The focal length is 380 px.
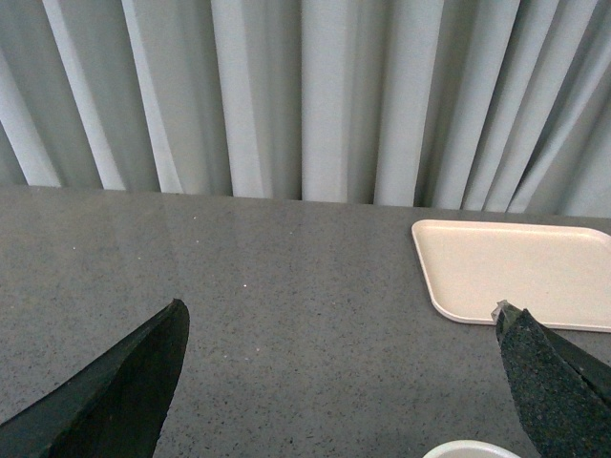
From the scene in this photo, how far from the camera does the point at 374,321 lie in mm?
427

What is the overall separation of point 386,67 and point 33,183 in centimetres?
68.7

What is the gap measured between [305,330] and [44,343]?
27.6 centimetres

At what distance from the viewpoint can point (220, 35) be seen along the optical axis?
546 millimetres

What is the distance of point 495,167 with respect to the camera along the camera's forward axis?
0.608 m

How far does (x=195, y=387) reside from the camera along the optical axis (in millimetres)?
352

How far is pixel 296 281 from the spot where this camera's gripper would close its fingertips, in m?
0.388

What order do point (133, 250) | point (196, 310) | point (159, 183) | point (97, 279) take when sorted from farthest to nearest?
point (159, 183), point (133, 250), point (97, 279), point (196, 310)

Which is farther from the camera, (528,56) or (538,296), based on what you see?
(528,56)

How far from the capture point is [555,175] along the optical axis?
62.5 centimetres

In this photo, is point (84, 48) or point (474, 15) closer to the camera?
point (474, 15)

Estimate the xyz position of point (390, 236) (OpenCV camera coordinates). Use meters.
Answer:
(0.133, 0.002, 0.585)

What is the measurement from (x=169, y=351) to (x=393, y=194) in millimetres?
621

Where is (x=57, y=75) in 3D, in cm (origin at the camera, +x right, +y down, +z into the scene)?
(-40.9, -26.3, 62.5)

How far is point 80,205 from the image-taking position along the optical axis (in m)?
0.672

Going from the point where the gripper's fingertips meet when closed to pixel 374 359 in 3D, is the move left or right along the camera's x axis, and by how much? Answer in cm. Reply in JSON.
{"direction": "right", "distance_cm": 6.1}

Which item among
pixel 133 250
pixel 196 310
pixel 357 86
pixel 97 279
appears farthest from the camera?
pixel 357 86

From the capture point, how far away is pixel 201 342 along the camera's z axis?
1.311ft

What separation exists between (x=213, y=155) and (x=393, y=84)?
335 millimetres

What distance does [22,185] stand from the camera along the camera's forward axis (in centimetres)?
74.3

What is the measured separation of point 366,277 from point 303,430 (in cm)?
22.5

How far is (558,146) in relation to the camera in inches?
22.71

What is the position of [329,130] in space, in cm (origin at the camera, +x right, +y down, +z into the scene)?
(4.1, -16.8, 61.4)

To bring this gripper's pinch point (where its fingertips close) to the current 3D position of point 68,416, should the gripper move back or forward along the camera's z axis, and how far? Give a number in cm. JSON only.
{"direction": "back", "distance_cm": 4.0}

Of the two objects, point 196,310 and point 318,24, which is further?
point 318,24

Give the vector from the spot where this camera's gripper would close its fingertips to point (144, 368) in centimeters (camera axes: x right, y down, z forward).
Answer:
(-4.2, 0.6, -2.4)

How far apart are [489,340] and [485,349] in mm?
16
